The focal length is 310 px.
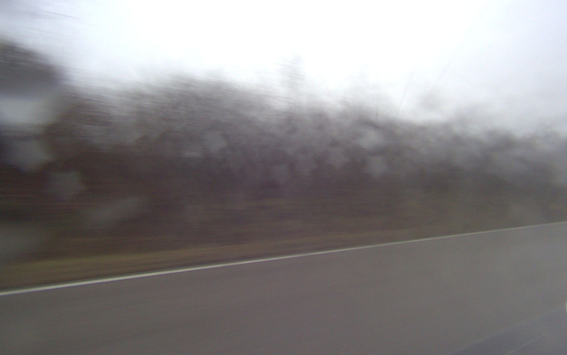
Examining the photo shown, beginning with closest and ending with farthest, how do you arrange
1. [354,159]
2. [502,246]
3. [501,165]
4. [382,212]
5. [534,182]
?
[502,246] < [382,212] < [354,159] < [501,165] < [534,182]

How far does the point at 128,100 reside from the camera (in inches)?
375

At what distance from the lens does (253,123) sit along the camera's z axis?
1145cm

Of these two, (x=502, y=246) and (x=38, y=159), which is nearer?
(x=502, y=246)

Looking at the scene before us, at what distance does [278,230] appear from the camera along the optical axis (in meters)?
9.26

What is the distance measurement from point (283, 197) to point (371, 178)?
16.9ft

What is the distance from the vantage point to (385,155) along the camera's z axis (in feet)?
48.3

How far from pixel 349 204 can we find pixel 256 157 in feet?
12.8

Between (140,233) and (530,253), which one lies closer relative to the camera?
(530,253)

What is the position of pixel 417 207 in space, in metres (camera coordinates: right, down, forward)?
(6.02, 1.31, 13.78)

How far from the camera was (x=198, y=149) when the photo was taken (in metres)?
10.3

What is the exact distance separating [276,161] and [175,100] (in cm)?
411

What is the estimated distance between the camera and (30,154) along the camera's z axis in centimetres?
826

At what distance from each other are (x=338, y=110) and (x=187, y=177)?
6984mm

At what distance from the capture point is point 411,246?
23.3ft

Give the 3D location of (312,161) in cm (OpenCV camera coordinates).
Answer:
(126, -65, 1323)

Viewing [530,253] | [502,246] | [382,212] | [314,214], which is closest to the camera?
[530,253]

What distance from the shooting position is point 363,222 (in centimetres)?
1119

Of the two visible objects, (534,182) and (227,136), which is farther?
(534,182)

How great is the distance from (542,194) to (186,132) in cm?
2371

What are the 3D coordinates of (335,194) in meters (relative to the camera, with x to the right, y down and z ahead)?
(2.10, 0.65, 12.41)

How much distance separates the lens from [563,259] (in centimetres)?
624

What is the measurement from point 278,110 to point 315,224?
18.7ft
